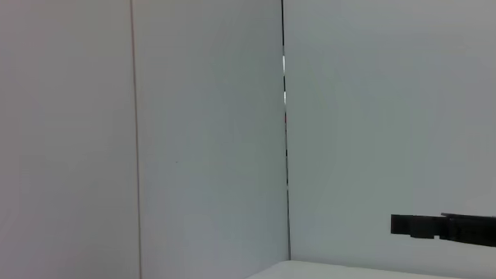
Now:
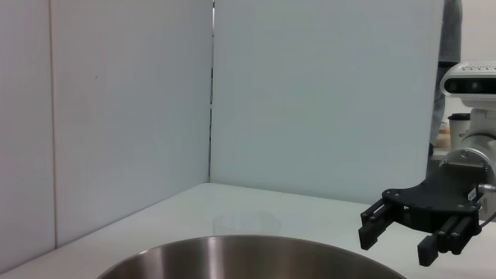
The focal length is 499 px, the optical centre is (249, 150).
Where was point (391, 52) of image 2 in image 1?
[463, 118]
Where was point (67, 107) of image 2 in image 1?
[150, 192]
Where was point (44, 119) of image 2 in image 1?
[130, 204]
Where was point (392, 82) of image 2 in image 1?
[468, 147]
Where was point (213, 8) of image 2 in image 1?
[284, 92]
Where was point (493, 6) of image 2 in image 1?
out of view
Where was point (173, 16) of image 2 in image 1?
[245, 103]
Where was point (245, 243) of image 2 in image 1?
out of view
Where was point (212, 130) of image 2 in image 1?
[289, 207]
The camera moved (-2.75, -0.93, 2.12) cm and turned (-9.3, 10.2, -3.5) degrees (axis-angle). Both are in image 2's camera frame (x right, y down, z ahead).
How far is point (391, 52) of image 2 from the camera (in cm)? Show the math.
Match in image 1: (463, 118)
Lens distortion: small
Corrected for the turn = (463, 118) rotated by (9.3, -10.2, 3.5) degrees = (371, 49)
Parallax in x = 371 - 391 = -20 px
Pixels from centre = 371 - 249 = 122 px
Depth = (focal length · move right - pixels from centre · move ahead) / parallax = (499 · (-2.75) - 122 · 2.12) / (-20) = (-1372.25 - 258.64) / (-20) = -1630.89 / (-20) = 81.5 cm
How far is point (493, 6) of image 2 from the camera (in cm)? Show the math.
Match in image 1: out of view, so can't triangulate
Depth ≈ 200.6 cm
